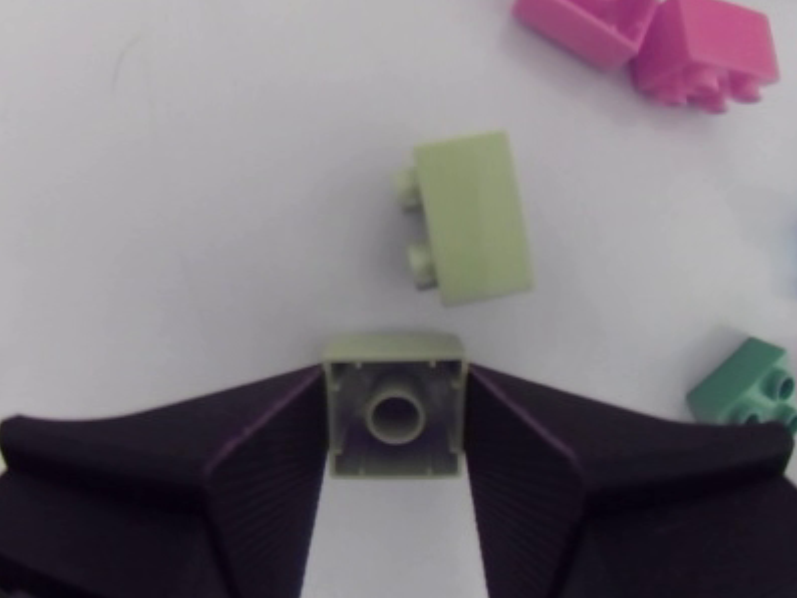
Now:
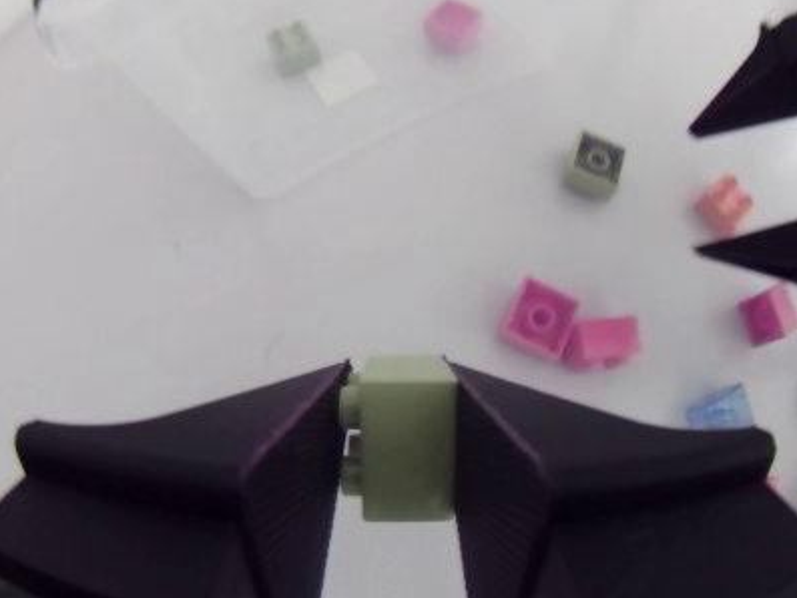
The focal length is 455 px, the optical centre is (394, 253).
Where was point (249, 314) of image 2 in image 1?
[102, 16]
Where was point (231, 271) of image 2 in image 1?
out of view
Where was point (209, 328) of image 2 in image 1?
[52, 51]
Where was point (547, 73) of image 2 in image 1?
out of view
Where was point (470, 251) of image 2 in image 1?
out of view
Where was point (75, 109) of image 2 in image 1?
out of view
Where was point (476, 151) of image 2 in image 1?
out of view
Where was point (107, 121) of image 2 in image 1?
out of view
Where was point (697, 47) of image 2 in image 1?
out of view
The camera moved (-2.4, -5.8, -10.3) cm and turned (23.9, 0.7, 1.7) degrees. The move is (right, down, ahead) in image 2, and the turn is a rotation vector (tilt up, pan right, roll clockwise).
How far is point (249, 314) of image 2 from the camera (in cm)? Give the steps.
Same point in image 1: (102, 16)
Lens distortion: too large to triangulate
Estimated depth: about 24.2 cm
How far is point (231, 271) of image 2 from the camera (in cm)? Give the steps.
Same point in image 1: out of view, so can't triangulate
Estimated depth: about 25.2 cm
